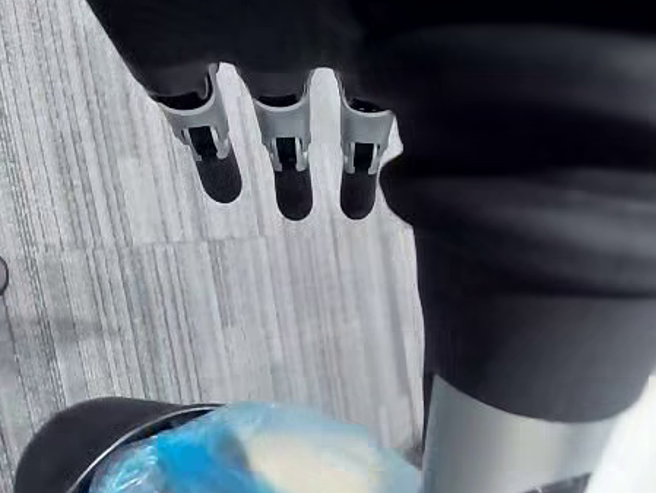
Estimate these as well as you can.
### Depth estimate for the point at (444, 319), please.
Close to 2.8 inches.

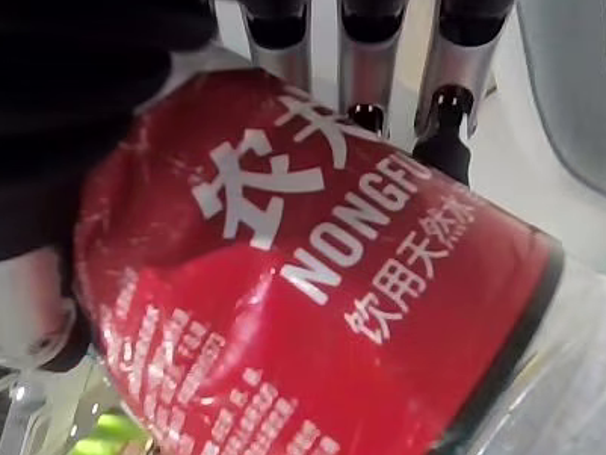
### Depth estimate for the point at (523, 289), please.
Close to 3.0 inches.

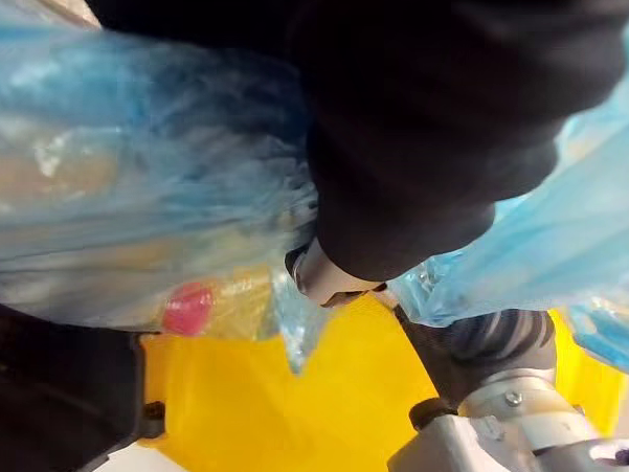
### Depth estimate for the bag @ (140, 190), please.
Close to 4.7 inches.

